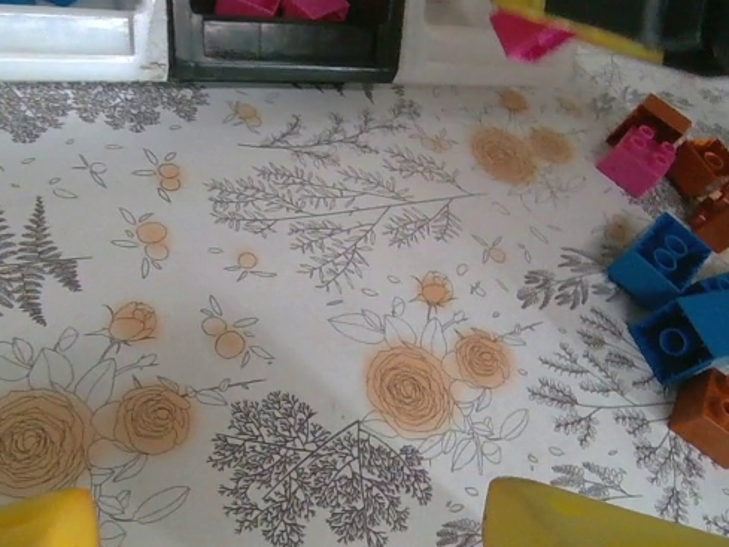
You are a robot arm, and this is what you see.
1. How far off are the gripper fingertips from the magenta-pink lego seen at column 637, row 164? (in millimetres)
about 345 mm
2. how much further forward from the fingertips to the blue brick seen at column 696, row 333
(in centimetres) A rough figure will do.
about 17 cm
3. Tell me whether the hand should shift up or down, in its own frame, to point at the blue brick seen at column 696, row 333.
down
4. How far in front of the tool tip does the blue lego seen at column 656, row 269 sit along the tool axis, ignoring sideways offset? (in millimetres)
about 204 mm
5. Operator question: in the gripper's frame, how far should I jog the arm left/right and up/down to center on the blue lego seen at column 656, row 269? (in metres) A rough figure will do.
right 0.19 m, down 0.04 m
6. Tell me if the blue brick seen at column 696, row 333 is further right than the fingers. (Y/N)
Y
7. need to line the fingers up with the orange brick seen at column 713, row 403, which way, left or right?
right
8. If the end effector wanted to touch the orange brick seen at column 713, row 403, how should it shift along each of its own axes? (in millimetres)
right 191 mm, down 81 mm, forward 142 mm
